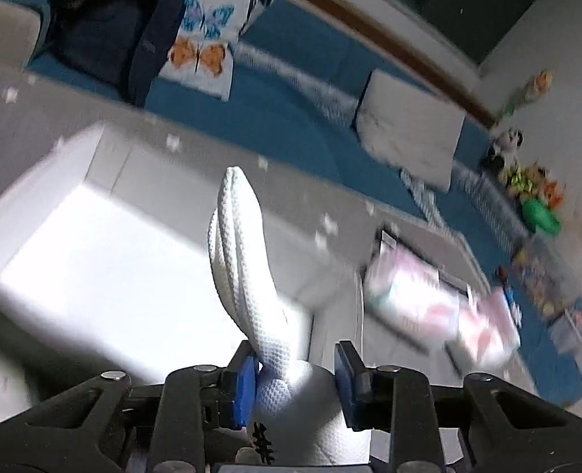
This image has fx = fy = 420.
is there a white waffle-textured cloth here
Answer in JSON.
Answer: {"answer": true}
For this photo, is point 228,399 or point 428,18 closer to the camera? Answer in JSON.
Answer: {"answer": "point 228,399"}
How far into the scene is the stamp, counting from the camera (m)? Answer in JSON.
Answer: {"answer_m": null}
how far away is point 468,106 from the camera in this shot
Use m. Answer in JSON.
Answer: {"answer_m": 2.57}
